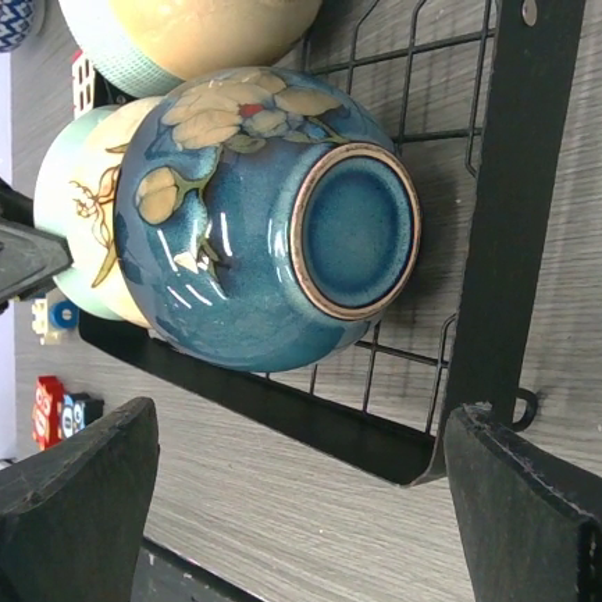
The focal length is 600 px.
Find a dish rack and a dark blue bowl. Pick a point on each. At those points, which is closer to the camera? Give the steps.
Dish rack: pixel (342, 413), depth ≈ 30.9 cm
Dark blue bowl: pixel (269, 221), depth ≈ 18.9 cm
Depths: 18.9 < 30.9
Closer: dark blue bowl
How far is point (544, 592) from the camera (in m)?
0.087
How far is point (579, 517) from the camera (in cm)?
7.8
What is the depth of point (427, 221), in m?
0.273
